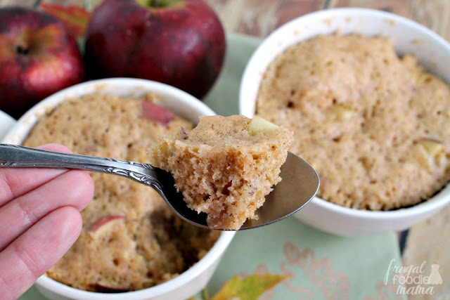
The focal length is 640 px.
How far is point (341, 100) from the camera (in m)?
0.261
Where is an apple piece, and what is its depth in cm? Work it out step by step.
Location: (103, 225)
Edge pixels: (89, 233), (122, 215)
Size in the image = sqrt((122 - 89)**2 + (233 - 215)**2) = 38 px
True size ~ 1.3 cm
Depth = focal length * true size / size in the image = 640 * 1.3 / 38 = 21.9 cm
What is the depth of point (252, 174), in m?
0.188
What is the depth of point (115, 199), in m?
0.227
